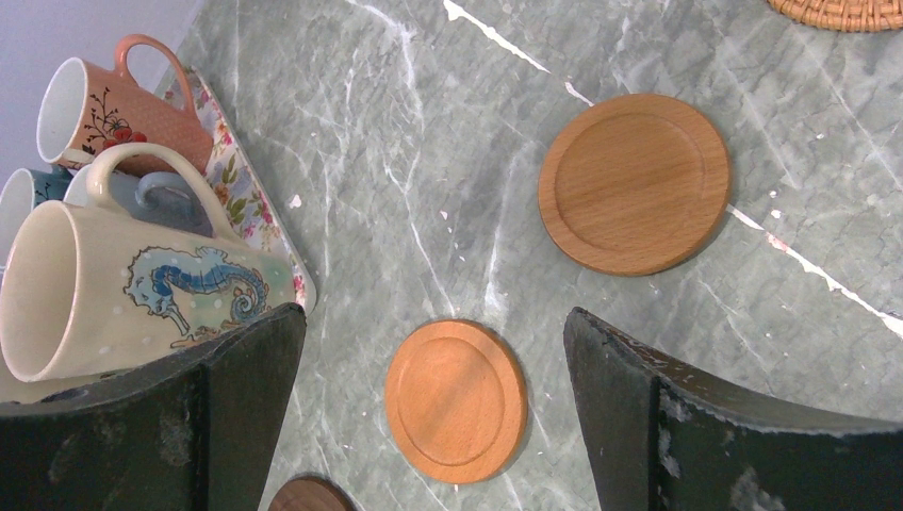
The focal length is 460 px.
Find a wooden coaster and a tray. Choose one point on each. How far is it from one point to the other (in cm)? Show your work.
Wooden coaster: at (635, 176), depth ≈ 22.2 cm
Tray: at (230, 175), depth ≈ 39.6 cm
Difference across the image ≈ 28.2 cm
Depth difference = 39.6 − 22.2 = 17.4 cm
Distance = √(difference across the image² + depth difference²) = √(28.2² + 17.4²) = 33.1 cm
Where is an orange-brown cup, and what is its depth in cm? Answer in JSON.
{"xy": [101, 112], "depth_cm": 32.7}
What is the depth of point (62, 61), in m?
0.437
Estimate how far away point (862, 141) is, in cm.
18.5
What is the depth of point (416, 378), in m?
0.271
